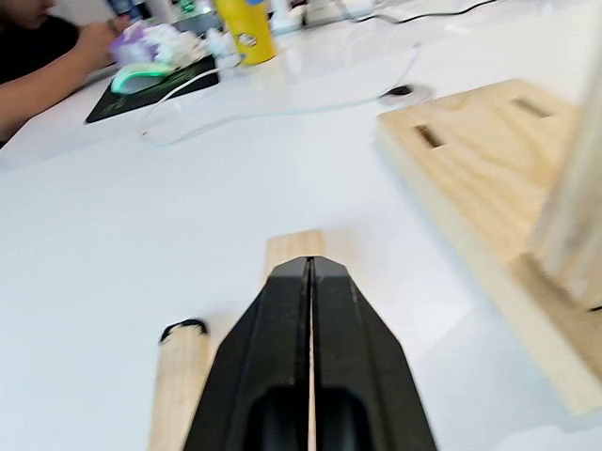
In the real scene, the surface at (494, 367) and the surface at (333, 102) are separated by 318 mm, point to point.
The distance between the lens and the surface at (333, 102) is 345 mm.
In camera coordinates, the surface at (584, 421) has a depth of 112 mm.
Comparing the surface at (255, 183) with the surface at (439, 374), the nearer to the camera is the surface at (439, 374).
The straight-line distance between the surface at (416, 22) and the surface at (255, 183) is 471 mm.
Along the camera's viewing axis, the surface at (432, 152) is 206 mm out.
Looking at the surface at (494, 367) and the surface at (416, 22), the camera sits closer to the surface at (494, 367).
The straight-line distance between the surface at (439, 374) and the surface at (584, 421) is 56 mm.
